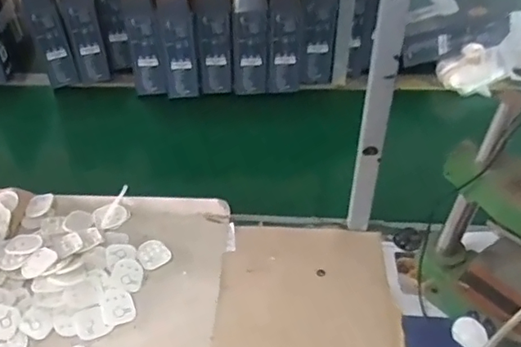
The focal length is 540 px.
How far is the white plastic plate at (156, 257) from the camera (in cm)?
92.2
